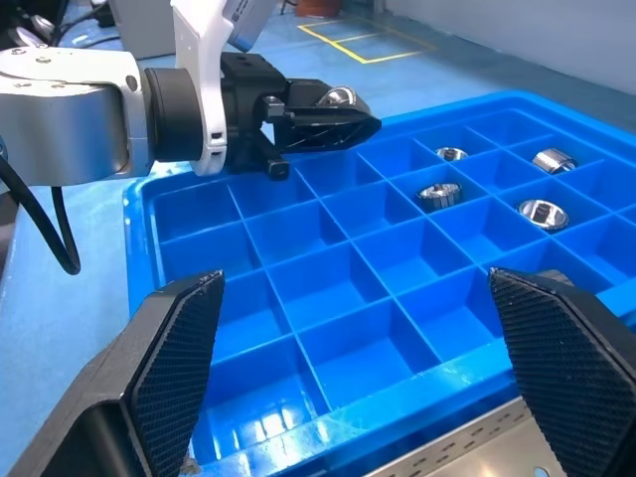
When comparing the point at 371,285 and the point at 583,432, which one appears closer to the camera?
the point at 583,432

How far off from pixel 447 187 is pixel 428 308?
10.8cm

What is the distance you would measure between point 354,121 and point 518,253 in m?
0.132

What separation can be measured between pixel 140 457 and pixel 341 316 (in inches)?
5.77

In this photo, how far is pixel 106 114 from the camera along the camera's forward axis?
0.620 feet

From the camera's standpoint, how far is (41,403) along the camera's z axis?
9.09 inches

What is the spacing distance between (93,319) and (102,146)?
0.462ft

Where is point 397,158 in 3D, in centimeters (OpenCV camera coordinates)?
(7.3, -6.7, 33.5)

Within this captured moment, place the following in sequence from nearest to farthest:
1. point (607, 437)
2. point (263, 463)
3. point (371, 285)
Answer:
point (607, 437) < point (263, 463) < point (371, 285)

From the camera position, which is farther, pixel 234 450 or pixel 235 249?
pixel 235 249

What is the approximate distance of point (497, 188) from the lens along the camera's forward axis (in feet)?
1.035

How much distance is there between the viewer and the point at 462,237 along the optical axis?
0.280 m

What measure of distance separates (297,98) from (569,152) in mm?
220

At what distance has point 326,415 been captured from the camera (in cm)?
14.7

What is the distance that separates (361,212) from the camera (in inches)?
11.44

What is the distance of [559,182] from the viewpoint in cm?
27.5

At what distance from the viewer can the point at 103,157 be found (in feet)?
0.649

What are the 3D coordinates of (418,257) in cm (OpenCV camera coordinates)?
(7.5, 1.4, 27.2)

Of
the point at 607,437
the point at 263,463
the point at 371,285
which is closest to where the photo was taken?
the point at 607,437

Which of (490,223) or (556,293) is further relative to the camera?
(490,223)

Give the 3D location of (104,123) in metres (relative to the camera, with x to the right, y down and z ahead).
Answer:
(-0.100, -0.055, 0.190)

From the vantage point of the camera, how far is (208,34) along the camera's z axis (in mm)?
198

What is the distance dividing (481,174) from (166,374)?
11.90 inches
